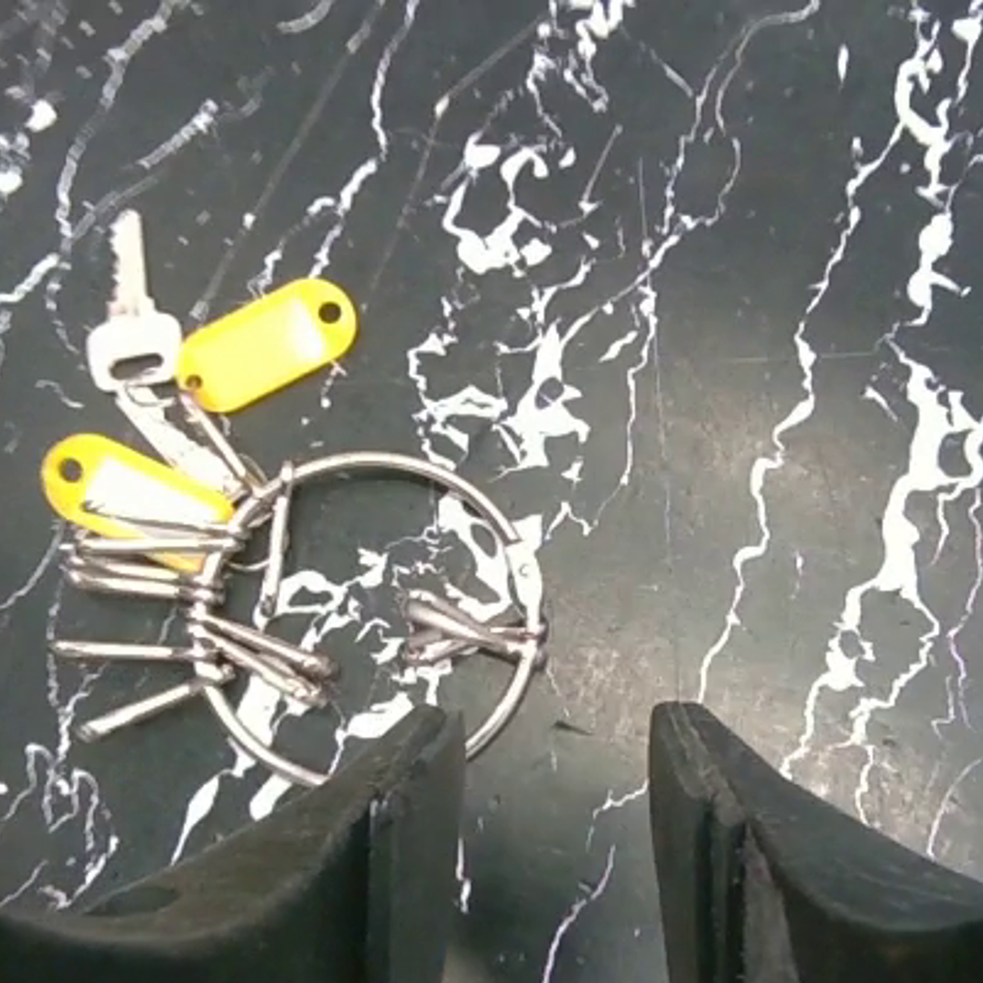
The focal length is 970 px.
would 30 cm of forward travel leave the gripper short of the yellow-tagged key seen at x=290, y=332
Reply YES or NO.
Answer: NO
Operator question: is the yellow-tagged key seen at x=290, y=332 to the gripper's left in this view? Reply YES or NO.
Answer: YES
